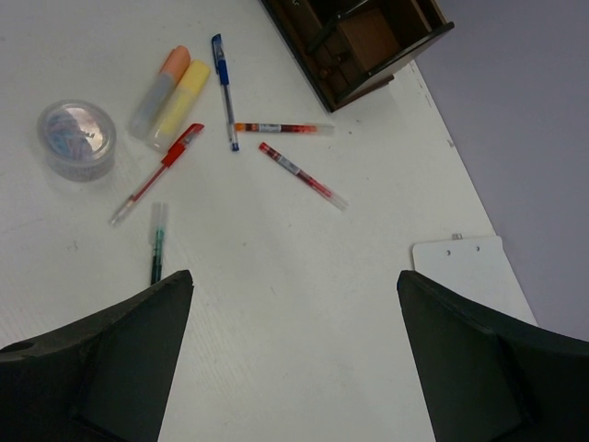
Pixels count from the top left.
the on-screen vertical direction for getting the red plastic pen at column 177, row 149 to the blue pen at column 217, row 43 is up
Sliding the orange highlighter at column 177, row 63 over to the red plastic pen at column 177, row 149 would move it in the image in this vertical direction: down.
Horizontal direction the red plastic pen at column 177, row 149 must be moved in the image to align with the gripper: right.
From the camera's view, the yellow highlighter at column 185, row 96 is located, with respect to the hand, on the left.
